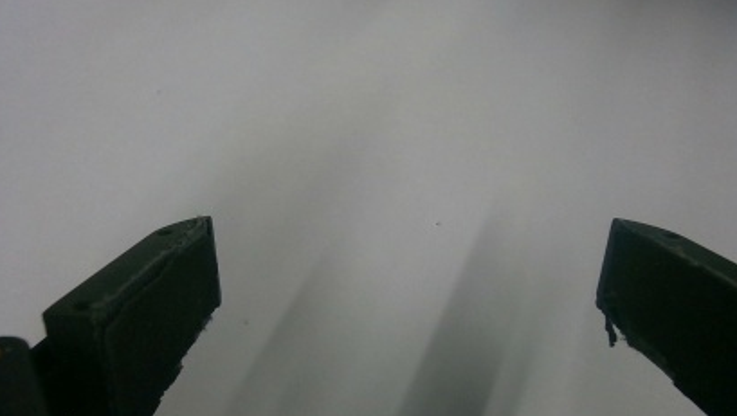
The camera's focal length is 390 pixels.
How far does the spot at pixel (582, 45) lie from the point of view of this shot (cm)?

20.3

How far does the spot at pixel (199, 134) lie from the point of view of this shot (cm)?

15.8

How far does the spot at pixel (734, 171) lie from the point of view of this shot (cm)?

17.2

